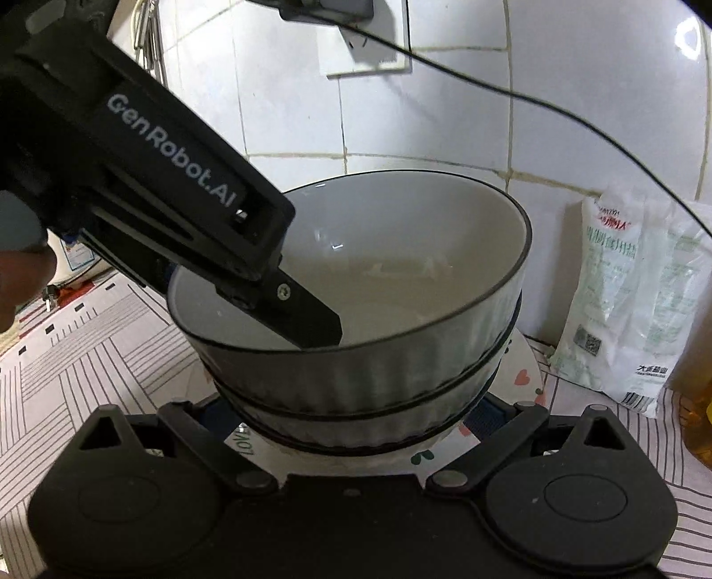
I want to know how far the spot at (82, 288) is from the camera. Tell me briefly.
Looks like 394 mm.
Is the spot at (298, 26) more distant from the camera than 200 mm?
Yes.
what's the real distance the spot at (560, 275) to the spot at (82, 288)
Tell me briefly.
About 610 mm apart.
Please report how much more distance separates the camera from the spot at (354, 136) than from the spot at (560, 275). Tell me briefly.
About 56 mm.
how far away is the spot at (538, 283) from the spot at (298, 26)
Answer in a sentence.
That's roughly 330 mm.
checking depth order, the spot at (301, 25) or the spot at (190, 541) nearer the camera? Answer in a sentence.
The spot at (190, 541) is nearer.
